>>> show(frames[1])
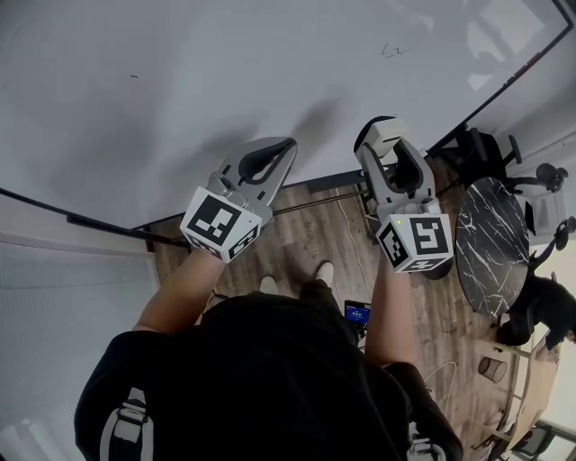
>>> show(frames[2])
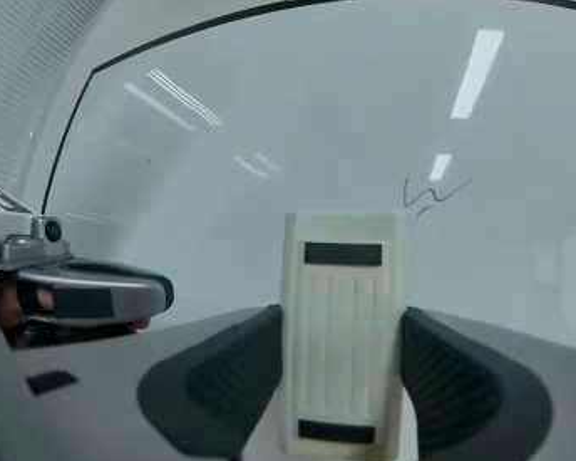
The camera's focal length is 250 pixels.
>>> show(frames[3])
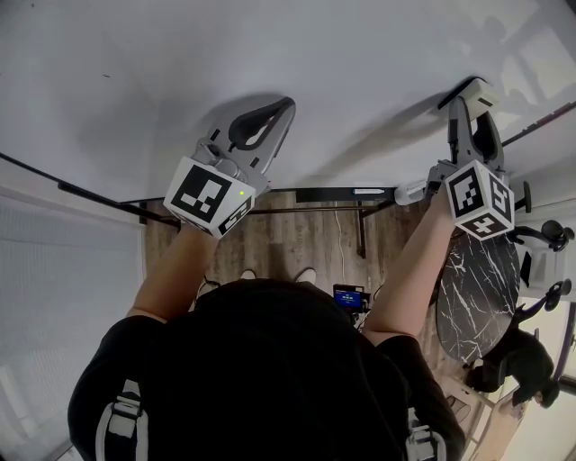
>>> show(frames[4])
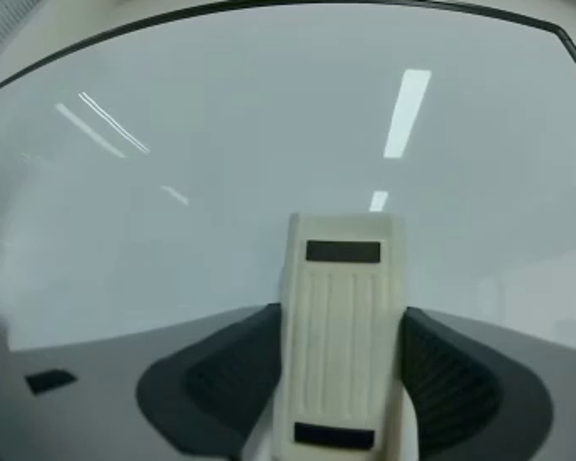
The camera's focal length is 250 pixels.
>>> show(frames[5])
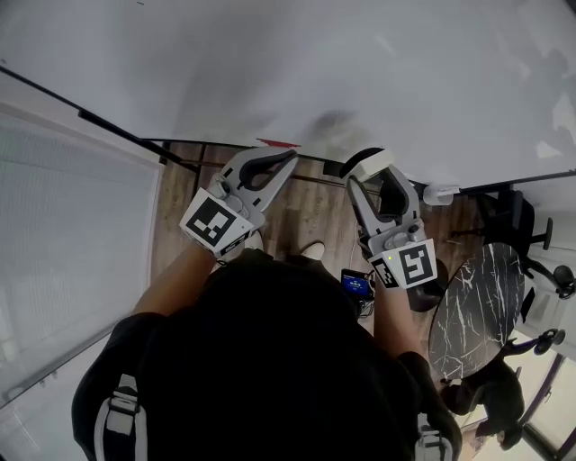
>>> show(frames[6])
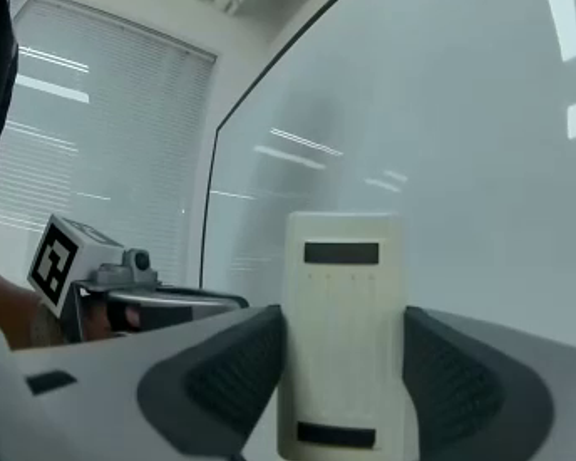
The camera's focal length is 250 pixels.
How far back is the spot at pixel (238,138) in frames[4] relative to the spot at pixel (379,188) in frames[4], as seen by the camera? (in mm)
Around 29 mm
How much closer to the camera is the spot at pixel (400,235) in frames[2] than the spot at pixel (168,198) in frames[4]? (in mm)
71 mm
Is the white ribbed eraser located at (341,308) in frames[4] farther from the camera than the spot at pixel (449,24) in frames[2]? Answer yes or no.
No
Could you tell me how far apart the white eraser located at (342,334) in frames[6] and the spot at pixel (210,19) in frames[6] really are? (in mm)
Around 1787 mm
